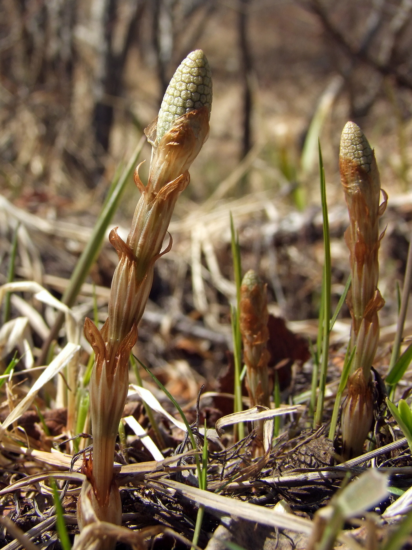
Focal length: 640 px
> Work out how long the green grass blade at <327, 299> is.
Approximately 8.3 cm.
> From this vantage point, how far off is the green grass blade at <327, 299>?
Approximately 19.3 cm.
